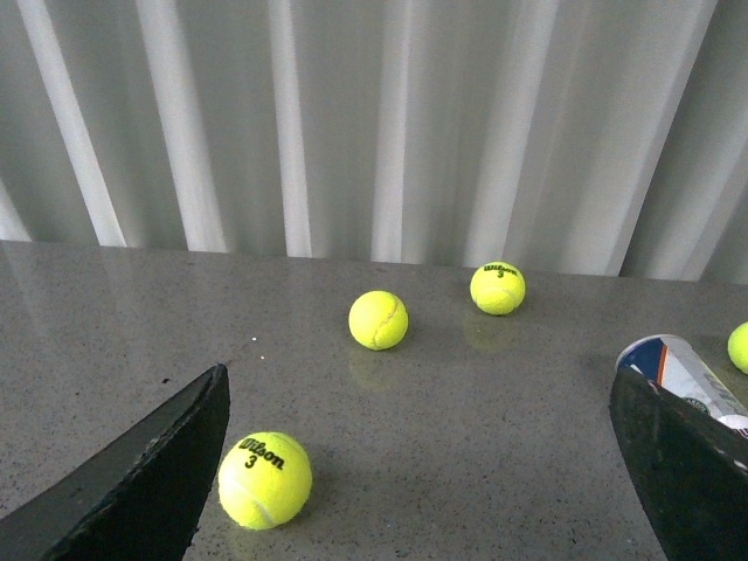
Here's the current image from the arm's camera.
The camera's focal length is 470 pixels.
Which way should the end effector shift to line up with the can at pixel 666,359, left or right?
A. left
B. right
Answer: B.
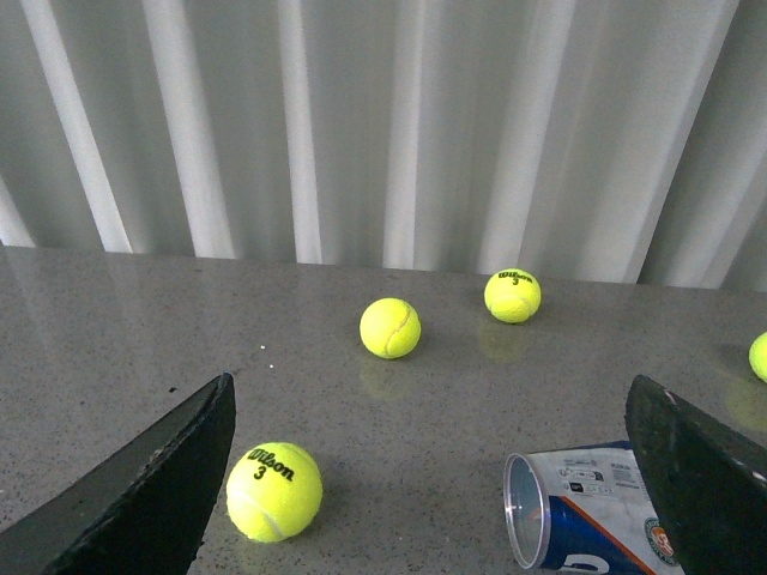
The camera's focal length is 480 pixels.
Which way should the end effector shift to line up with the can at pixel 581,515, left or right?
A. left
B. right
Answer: B.
